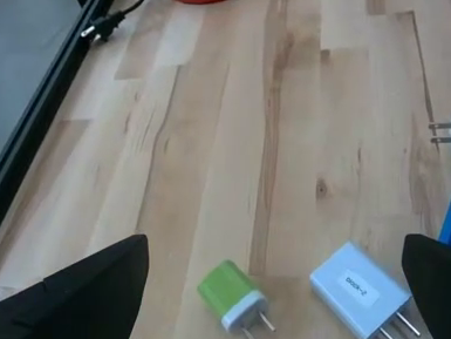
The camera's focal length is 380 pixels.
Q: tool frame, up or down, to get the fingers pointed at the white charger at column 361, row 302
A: down
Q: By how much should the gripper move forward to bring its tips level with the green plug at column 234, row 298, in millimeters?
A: 90 millimeters
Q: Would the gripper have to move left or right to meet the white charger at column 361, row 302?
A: right
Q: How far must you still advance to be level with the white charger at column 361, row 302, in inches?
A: 3.1 inches
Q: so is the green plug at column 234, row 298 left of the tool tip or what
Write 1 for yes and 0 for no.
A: 1
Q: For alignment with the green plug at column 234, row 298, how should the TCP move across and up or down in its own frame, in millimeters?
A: left 16 millimeters; down 85 millimeters
